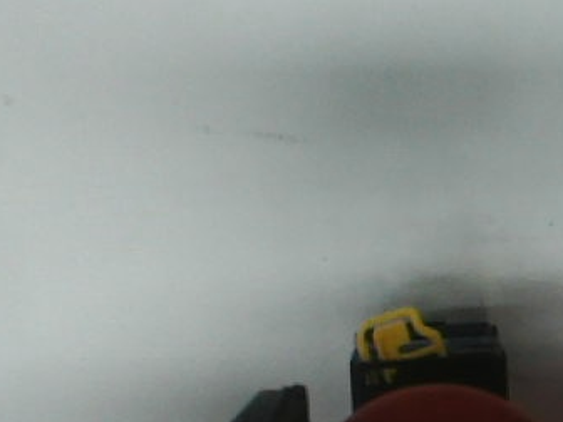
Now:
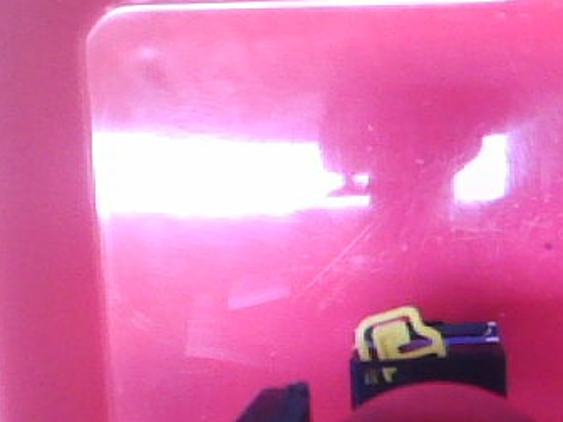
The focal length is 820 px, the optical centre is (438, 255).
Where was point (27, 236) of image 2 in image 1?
out of view
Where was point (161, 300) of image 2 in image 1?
out of view
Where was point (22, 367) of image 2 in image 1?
out of view
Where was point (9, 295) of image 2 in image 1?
out of view
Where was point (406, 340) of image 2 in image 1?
moved
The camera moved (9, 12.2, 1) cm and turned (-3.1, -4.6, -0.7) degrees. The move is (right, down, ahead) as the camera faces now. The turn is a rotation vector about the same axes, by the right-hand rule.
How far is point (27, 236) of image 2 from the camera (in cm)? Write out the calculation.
Match in image 1: out of view, so can't triangulate
Depth by eye ≈ 17.7 cm
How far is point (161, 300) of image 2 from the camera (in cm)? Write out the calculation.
Match in image 1: out of view, so can't triangulate
Depth by eye ≈ 19.4 cm
